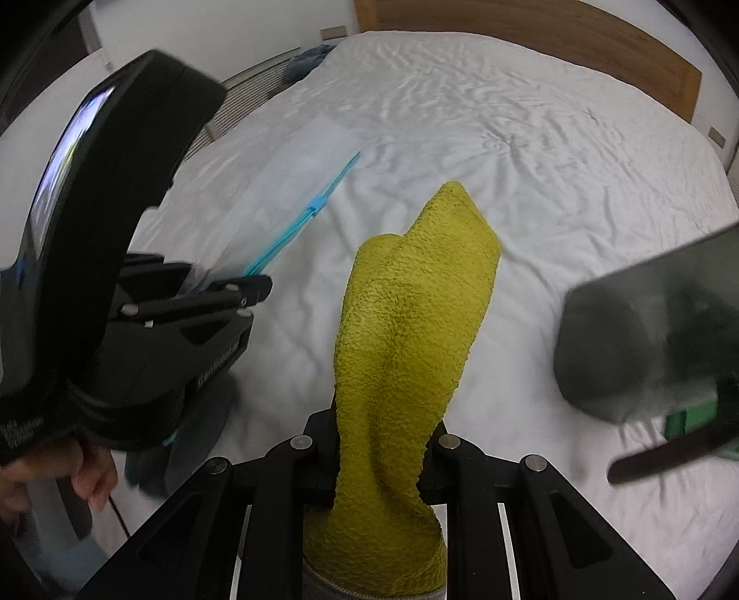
(1) Find the depth of pixel (326, 464). Tell me briefly.
Solution: It's about 71 mm away.
(2) How far off is pixel (474, 473) from whoever took this picture? Tell me briefly.
Solution: Maybe 62 mm.
(3) What's the depth to pixel (457, 479)? Tell me briefly.
Solution: Around 62 mm.
(4) Measure how far pixel (369, 432) and pixel (474, 473) are from each other. Tell me briefly.
Solution: Just about 30 mm.
(5) Judge whether pixel (369, 432) lies more than 30 mm away from the camera.
Solution: Yes.
(6) distance camera pixel (402, 504)
Tell me briefly.
Solution: Close to 64 mm.
(7) distance camera pixel (214, 490)
Tell me briefly.
Solution: 55 mm from the camera.
(8) What's the z-distance of pixel (341, 561) from the camera? Tell me briefly.
Solution: Looks like 57 mm.
